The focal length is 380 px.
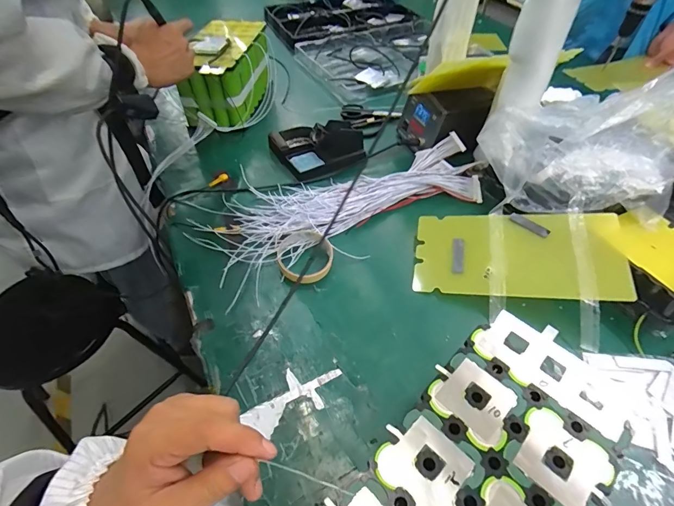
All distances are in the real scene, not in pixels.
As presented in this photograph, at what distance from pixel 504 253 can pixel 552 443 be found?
0.301 meters

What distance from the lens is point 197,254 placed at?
22.95 inches

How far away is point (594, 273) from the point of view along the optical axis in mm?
495

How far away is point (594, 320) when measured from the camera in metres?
0.477

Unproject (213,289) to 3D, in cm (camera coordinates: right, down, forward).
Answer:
(-17.6, 5.1, 53.9)

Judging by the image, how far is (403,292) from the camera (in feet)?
1.811

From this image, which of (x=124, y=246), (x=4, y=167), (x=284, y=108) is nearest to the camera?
(x=4, y=167)

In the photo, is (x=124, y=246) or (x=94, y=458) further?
(x=124, y=246)

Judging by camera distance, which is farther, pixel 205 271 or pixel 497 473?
pixel 205 271

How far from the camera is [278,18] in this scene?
132.7 cm

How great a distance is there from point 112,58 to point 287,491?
0.573 meters

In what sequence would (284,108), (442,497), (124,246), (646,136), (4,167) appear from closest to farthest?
1. (442,497)
2. (4,167)
3. (646,136)
4. (124,246)
5. (284,108)

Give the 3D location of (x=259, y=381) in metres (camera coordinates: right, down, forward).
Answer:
(-0.094, 0.157, 0.461)

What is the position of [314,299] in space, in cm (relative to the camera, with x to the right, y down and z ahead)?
(-3.2, 6.7, 54.3)

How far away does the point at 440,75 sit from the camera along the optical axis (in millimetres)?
654

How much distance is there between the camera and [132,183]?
0.690 meters

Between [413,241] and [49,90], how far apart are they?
516mm

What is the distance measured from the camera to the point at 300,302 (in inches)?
21.26

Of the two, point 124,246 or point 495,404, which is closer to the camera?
point 495,404

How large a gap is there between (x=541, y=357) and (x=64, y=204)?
0.678 meters

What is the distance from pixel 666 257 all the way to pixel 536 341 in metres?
0.325

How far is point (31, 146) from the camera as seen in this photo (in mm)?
518

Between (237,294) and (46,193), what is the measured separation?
1.076ft
